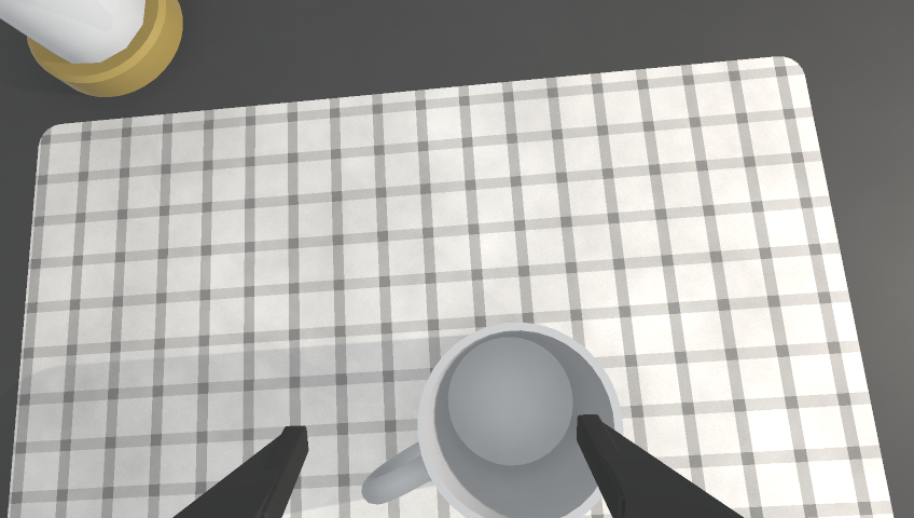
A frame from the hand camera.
| gripper-frame vertical shift to the surface at 515,473 (inches; use signs: + is down) | 4 |
| depth at the mug (inches) | 11 |
| TCP correction for the surface at 481,245 (inches; use signs: + is right and down) | [1, 0] |
| wrist cam up-down from the tool axis to the surface at 794,69 (inches; count down as positive) | -4 |
| the surface at 515,473 ahead of fingertips along the gripper's pointing direction (inches) | 4 |
| left or right from the fingertips to the mug | right |
| the surface at 481,245 z distance from camera (inches) | 12 |
